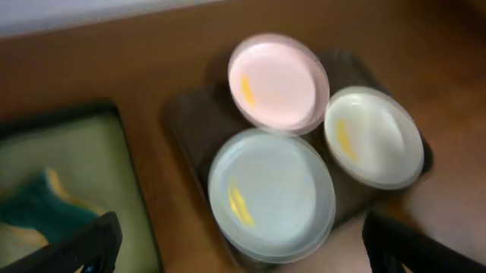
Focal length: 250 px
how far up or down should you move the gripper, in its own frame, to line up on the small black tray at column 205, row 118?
Down: 0.082 meters
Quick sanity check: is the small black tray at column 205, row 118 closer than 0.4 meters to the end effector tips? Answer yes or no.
Yes
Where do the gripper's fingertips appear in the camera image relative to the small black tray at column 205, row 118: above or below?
Below
